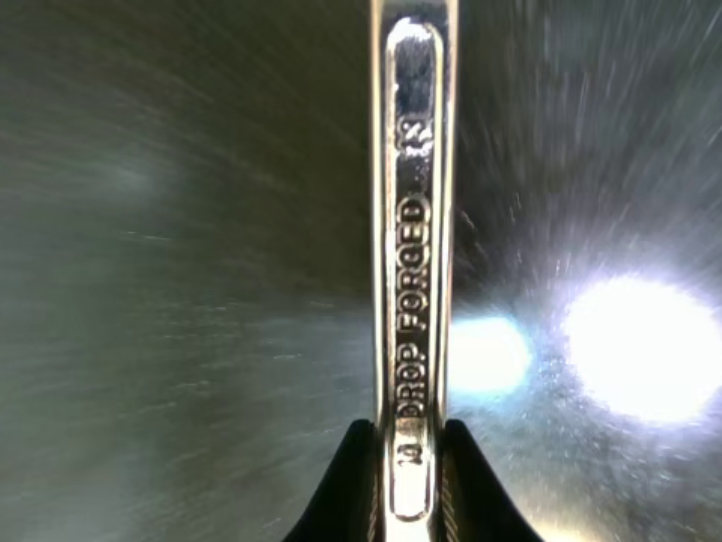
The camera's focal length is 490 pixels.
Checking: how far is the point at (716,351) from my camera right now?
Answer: Around 12.9 cm.
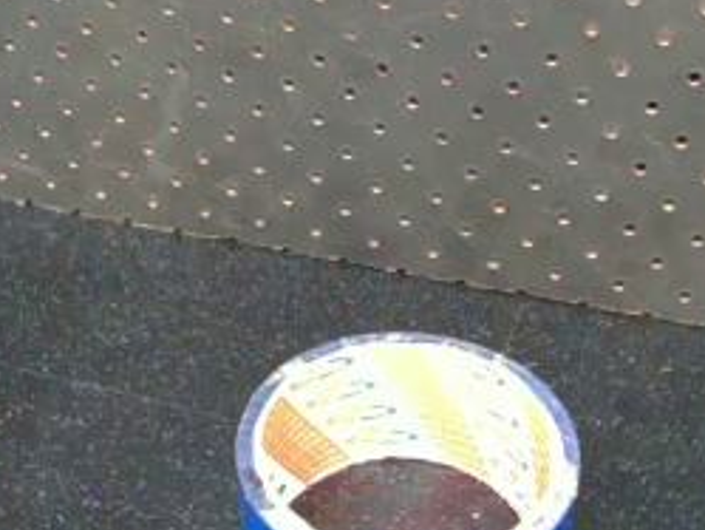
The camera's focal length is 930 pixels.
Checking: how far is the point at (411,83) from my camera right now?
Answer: Around 35.9 cm.
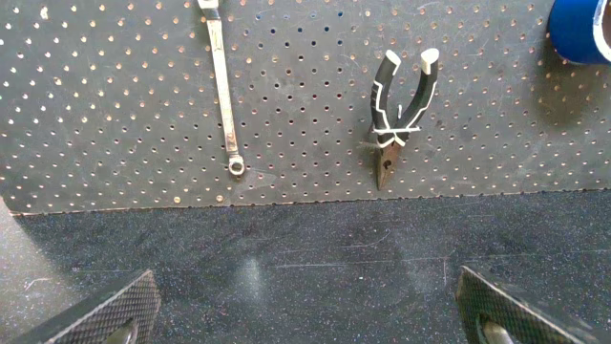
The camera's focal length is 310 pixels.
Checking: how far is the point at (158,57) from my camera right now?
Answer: Around 30.5 cm.
